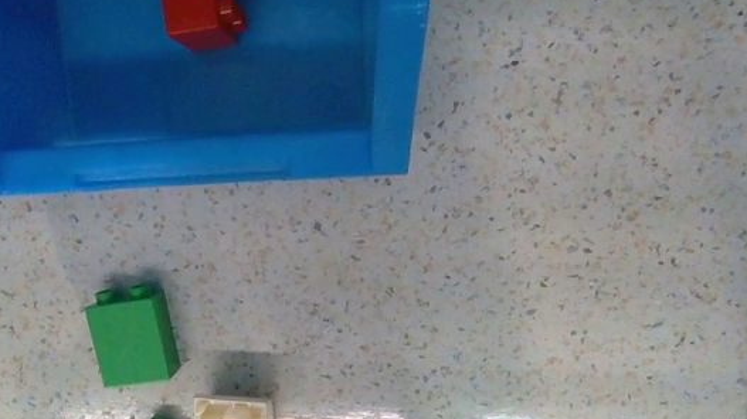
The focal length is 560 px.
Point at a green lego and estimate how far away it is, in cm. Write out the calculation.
Location: (133, 343)
Edges: (123, 295), (142, 381)
Size in the image = √((142 − 123)² + (381 − 295)²) = 88 px
True size ≈ 3.9 cm
Distance = focal length × true size ÷ size in the image = 560 × 3.9 ÷ 88 = 24.8 cm
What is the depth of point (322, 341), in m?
0.250
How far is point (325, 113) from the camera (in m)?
0.226
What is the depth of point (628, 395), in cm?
24.2
